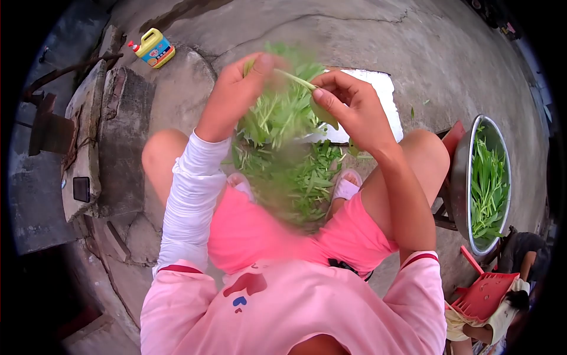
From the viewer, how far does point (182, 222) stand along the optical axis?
0.745ft

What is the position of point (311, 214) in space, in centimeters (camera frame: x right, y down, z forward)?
(9.8, 12.9, 64.6)

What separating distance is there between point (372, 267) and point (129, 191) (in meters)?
0.853

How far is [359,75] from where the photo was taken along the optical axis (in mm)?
598

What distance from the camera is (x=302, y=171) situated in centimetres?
61.3

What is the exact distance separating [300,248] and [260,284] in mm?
173

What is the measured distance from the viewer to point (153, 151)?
0.250 m

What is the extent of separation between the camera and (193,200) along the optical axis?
8.65 inches

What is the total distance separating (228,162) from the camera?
647mm

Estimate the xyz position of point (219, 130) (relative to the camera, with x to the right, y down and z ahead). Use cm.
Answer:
(-7.3, -5.4, 19.1)

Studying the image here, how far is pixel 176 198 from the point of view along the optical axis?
221 mm

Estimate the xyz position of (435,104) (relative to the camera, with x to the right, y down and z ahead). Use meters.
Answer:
(0.732, -0.359, 0.591)

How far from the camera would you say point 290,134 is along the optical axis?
49.2 cm

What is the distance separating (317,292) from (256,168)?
1.584 feet

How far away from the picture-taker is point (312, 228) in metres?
0.664
